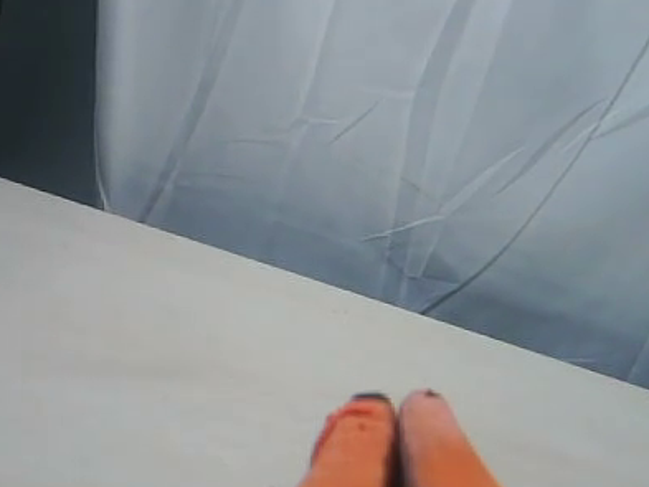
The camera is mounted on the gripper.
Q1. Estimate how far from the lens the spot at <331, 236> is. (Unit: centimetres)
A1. About 81.3 cm.

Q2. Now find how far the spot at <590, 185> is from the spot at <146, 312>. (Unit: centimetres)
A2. About 43.6 cm.

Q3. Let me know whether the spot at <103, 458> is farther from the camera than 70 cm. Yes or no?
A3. No.

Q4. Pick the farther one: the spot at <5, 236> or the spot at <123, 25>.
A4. The spot at <123, 25>.

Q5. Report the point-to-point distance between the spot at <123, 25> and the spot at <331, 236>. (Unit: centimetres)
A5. About 27.3 cm.

